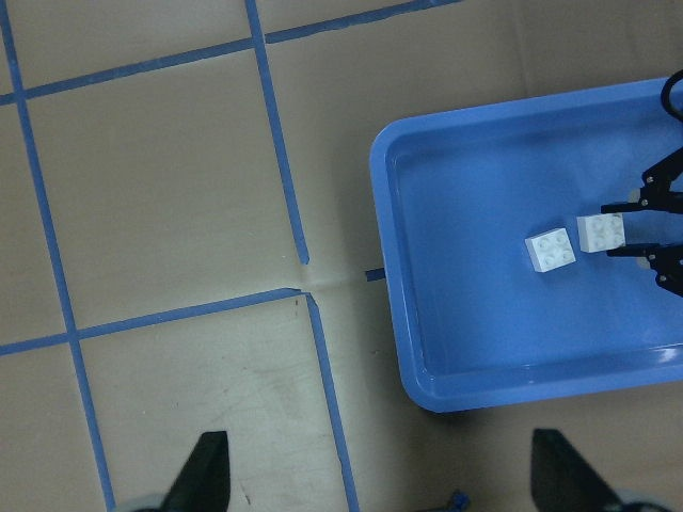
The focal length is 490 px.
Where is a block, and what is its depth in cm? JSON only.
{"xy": [549, 248], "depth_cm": 44.5}
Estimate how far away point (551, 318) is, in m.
0.47
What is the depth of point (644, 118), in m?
0.46
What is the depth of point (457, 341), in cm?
47.5
